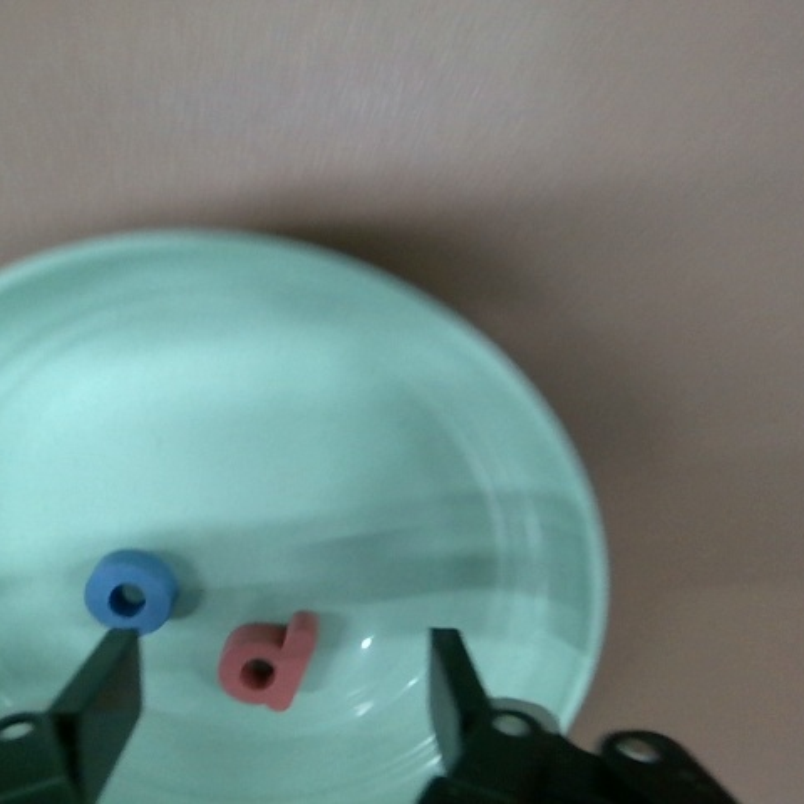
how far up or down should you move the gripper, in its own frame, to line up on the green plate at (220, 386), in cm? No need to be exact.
7 cm up.
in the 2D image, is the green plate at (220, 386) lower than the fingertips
No.
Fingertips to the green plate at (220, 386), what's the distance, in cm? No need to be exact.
7 cm.
